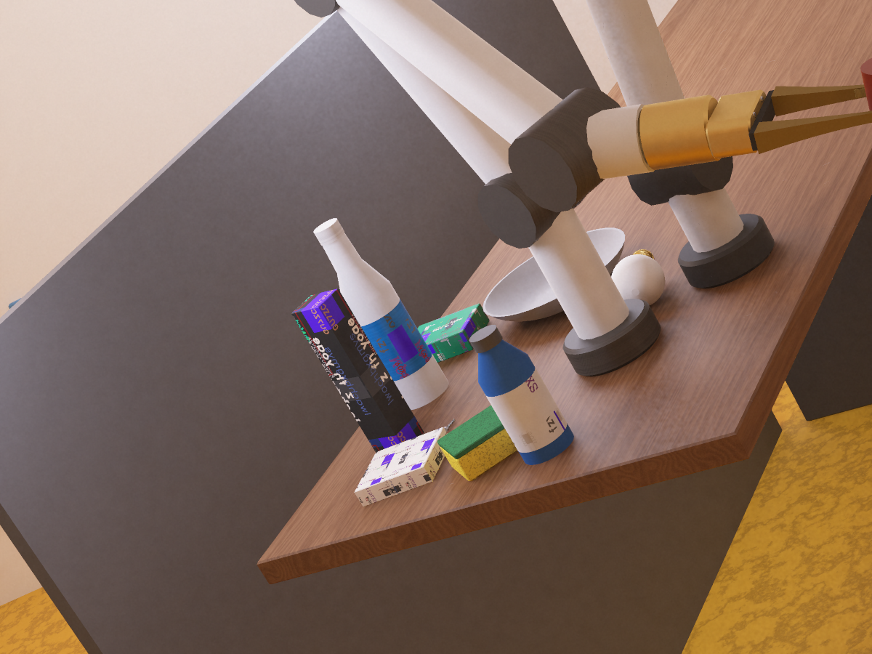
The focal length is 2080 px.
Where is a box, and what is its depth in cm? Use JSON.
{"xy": [356, 370], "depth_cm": 221.8}
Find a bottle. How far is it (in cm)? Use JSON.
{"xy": [519, 398], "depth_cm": 201.2}
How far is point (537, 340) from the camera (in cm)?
234.6
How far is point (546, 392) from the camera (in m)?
2.030
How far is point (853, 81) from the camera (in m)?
2.579
